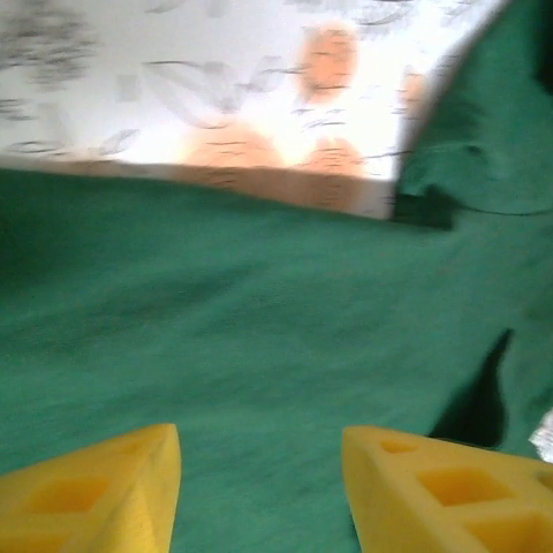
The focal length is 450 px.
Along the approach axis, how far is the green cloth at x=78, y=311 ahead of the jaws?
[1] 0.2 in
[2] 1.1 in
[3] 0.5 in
[2] 1.1 in
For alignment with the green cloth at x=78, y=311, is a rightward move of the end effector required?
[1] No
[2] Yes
[1] No
